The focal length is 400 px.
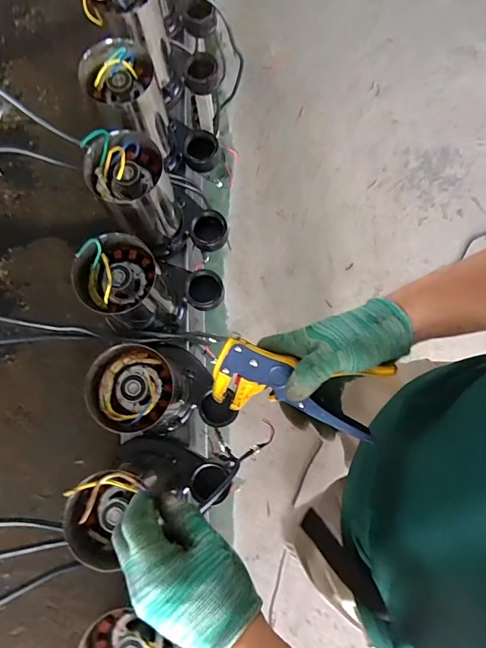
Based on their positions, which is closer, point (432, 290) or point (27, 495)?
point (432, 290)

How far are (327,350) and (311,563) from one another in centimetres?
46.6

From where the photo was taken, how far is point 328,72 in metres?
1.493

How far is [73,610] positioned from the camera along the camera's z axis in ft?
1.776

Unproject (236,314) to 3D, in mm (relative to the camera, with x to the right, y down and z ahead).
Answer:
(-21, -31, 1365)

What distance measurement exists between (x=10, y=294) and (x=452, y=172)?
1517 millimetres

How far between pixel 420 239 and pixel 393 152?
36.5cm

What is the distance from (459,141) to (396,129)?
9.17 inches

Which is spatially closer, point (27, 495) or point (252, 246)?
point (27, 495)

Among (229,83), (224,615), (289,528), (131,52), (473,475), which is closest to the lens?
(473,475)

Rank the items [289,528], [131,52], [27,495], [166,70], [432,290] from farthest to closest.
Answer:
[289,528] > [166,70] > [27,495] > [131,52] > [432,290]

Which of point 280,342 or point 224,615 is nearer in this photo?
point 224,615

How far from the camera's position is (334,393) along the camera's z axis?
0.422m

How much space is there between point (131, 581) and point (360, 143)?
1600mm

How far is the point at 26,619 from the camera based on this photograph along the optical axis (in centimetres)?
53.7

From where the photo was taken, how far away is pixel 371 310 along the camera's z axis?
1.205ft

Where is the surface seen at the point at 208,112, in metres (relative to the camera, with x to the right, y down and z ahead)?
(-0.103, -0.627, 1.194)

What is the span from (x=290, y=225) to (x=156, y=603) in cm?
129.4

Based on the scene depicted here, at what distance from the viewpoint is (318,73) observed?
1.482 metres

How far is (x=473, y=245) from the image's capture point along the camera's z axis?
1.467 m

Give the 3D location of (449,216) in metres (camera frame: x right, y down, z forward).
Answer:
(0.756, -0.394, 1.476)

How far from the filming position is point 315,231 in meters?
1.451

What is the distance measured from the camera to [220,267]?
1372 millimetres
